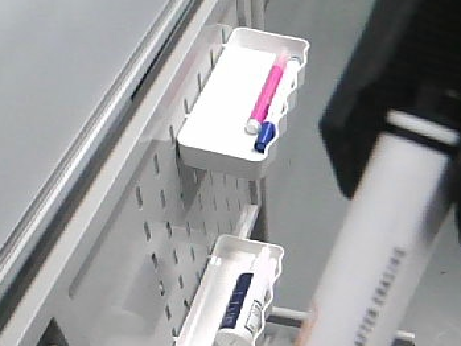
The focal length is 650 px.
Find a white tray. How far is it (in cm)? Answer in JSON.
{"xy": [213, 139], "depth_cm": 61.8}
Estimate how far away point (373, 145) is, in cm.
10.0
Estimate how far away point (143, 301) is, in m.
0.588
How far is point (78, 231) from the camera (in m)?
0.426
